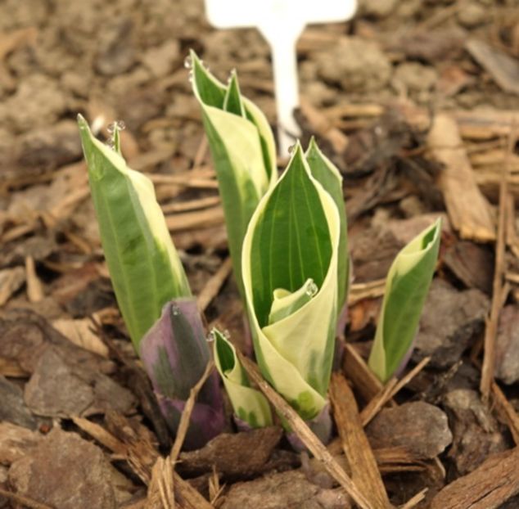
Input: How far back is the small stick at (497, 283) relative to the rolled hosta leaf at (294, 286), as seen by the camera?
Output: 8.0 cm
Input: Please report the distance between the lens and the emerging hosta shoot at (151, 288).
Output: 35.8 cm
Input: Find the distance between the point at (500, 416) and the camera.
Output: 40.6 cm
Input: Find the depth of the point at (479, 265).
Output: 46.0 cm
